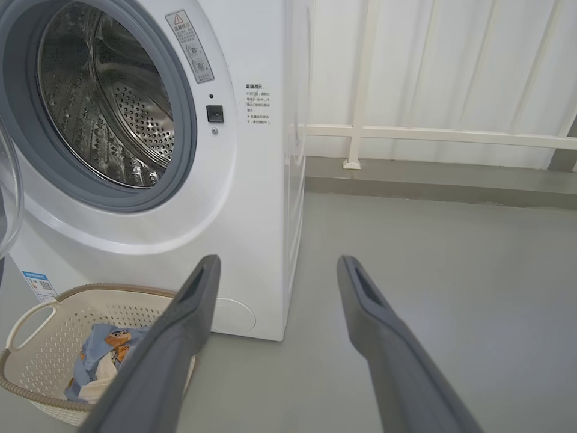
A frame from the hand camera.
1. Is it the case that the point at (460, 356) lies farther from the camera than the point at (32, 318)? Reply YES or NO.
YES
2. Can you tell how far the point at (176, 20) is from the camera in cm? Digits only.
31.8
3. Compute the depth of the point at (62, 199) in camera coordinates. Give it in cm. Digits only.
47.3
